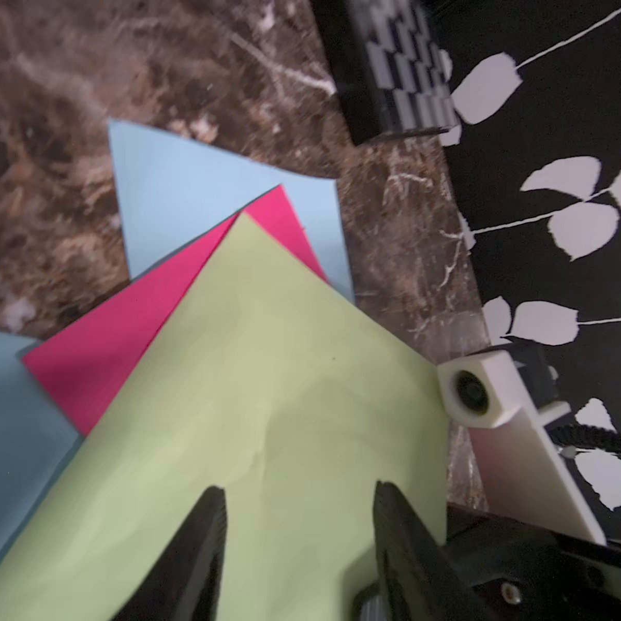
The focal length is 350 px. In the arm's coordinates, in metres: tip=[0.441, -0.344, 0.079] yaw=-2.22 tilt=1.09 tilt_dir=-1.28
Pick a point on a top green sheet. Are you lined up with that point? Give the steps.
Top green sheet: at (264, 402)
Where the gripper would land if it went straight down: (188, 480)
Error right in the image ≈ 0.034 m
Error up in the image ≈ 0.027 m
Image right, in the arm's axes = (cos(yaw), sin(yaw)) = (cos(-2.22), sin(-2.22)) = (-0.605, -0.797)
Image up, in the arm's axes = (-sin(yaw), cos(yaw)) = (0.797, -0.605)
Move = error right × image right + error up × image up = 0.034 × (-0.605, -0.797) + 0.027 × (0.797, -0.605) = (0.001, -0.043) m
Target = tip + move = (0.441, -0.344) + (0.001, -0.043) = (0.442, -0.387) m
Length of the move = √(0.001² + (-0.043)²) = 0.043 m
Lined up (within 0.02 m)? 0.043 ≥ 0.02, so no
